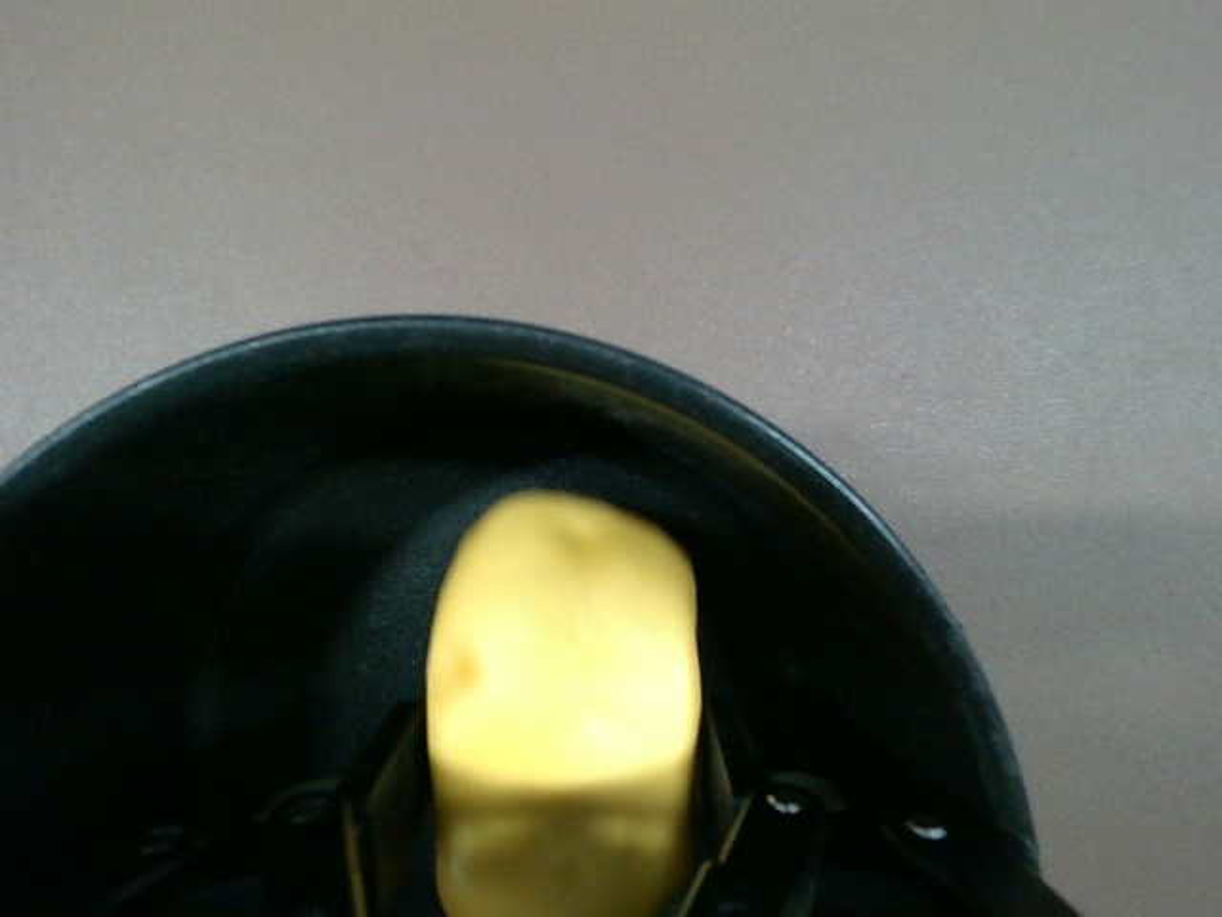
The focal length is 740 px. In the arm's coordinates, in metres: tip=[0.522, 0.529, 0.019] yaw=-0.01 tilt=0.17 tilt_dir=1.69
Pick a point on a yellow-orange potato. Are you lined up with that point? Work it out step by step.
Yellow-orange potato: at (558, 709)
Spot straight below the gripper: (567, 730)
Error right in the picture ~ 0.001 m
Error up in the picture ~ 0.015 m
Picture right, in the arm's axes = (cos(yaw), sin(yaw)) = (cos(-0.01), sin(-0.01)) = (1.000, -0.010)
Picture up, in the arm's axes = (-sin(yaw), cos(yaw)) = (0.010, 1.000)
Move = error right * picture right + error up * picture up = 0.001 * (1.000, -0.010) + 0.015 * (0.010, 1.000) = (0.001, 0.015) m
Target = tip + move = (0.522, 0.529) + (0.001, 0.015) = (0.523, 0.544) m
Distance to move = sqrt(0.001**2 + 0.015**2) = 0.015 m
Lined up (within 0.02 m)? 0.015 < 0.02, so yes
